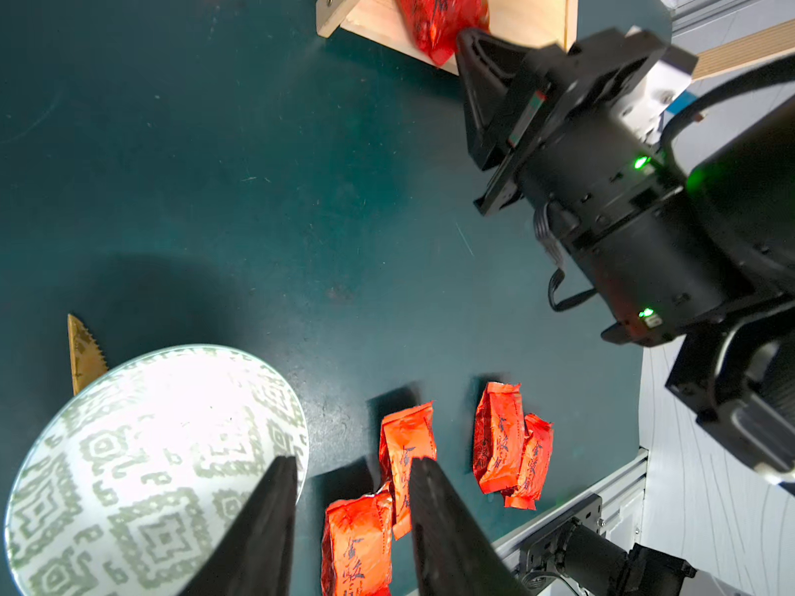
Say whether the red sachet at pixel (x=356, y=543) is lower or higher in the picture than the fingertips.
Lower.

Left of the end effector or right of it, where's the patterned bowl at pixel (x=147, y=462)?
Left.

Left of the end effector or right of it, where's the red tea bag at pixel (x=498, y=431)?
Right.

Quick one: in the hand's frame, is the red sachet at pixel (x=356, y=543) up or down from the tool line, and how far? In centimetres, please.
Down: 17.0 centimetres.

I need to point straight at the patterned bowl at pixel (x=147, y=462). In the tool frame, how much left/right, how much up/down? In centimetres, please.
Left: 11.0 centimetres, down: 6.9 centimetres.

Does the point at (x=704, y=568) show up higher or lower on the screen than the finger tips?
Lower.

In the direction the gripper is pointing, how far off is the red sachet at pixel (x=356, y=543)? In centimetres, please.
Approx. 7.3 centimetres.

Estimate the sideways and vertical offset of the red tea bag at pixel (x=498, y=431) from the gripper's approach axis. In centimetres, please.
Right: 13.9 centimetres, down: 17.5 centimetres.

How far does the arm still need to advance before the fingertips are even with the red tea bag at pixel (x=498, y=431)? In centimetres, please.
Approx. 16.9 centimetres.

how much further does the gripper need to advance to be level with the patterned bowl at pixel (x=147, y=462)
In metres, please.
Approx. 0.057 metres.

